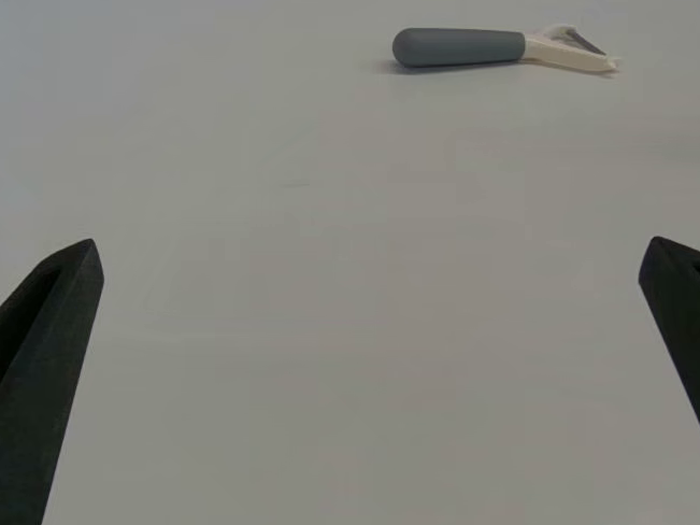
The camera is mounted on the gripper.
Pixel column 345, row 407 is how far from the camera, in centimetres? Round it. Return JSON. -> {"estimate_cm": 23}
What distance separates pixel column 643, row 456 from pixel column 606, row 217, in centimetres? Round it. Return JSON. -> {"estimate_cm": 13}
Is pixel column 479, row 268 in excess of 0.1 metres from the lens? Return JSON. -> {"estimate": true}
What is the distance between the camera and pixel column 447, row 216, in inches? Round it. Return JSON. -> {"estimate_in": 12}
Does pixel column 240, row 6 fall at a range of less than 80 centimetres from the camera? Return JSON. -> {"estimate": true}
